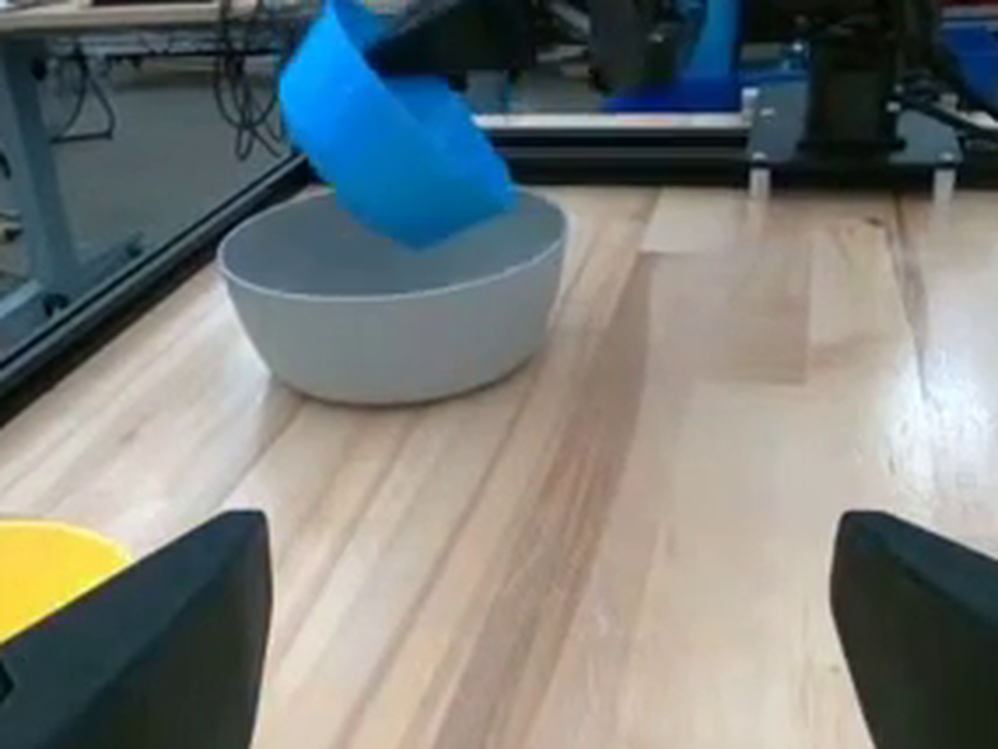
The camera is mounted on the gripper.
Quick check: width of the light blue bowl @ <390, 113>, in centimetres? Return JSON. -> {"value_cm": 10.6}
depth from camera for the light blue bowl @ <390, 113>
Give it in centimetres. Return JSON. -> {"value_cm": 45.1}
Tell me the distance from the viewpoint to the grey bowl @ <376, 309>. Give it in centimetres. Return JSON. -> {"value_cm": 45.7}
